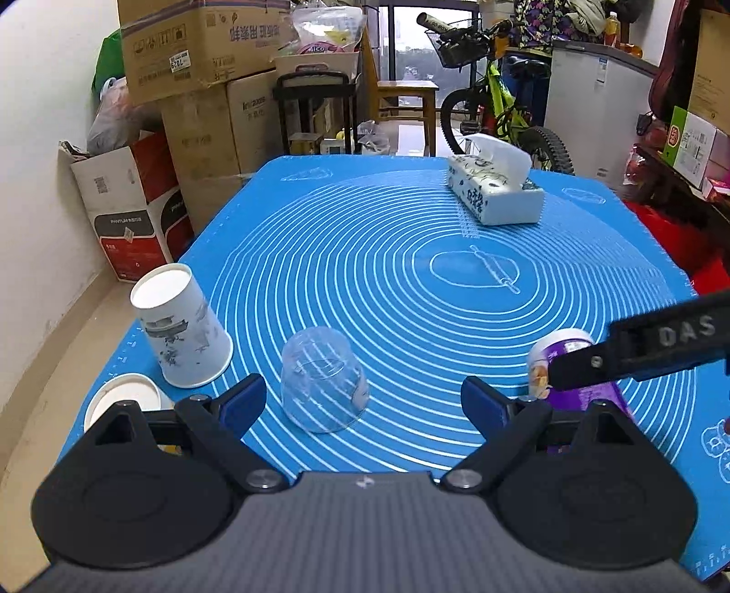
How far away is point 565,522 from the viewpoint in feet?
0.136

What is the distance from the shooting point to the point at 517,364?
247 millimetres

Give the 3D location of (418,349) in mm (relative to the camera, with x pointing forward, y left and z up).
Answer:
(263, -41, -40)

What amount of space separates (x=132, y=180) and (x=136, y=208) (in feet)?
0.300

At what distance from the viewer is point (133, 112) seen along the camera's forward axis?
2.298 feet

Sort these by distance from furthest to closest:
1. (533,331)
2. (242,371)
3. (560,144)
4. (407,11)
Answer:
(407,11)
(560,144)
(533,331)
(242,371)

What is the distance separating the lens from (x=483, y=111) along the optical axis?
1274 millimetres

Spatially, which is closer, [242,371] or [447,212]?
[242,371]

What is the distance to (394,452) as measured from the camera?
0.661 ft

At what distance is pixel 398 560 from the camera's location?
40 mm

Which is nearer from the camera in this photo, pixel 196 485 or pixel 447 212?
pixel 196 485

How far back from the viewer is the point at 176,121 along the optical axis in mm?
699

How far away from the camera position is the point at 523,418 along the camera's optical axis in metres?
0.082

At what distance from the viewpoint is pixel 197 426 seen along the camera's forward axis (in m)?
0.075

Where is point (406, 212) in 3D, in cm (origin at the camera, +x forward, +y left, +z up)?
(42.9, -5.2, 11.1)

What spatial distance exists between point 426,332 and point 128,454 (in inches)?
9.56

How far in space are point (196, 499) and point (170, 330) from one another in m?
0.187

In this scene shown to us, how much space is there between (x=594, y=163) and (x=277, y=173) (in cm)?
129.1

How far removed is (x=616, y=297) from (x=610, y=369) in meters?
0.265

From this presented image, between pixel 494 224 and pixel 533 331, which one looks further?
pixel 494 224

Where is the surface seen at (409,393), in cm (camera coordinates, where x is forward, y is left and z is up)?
(23.4, -3.1, -6.7)

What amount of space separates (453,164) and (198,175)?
2.274 ft

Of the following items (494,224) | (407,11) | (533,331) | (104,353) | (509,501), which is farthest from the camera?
(407,11)
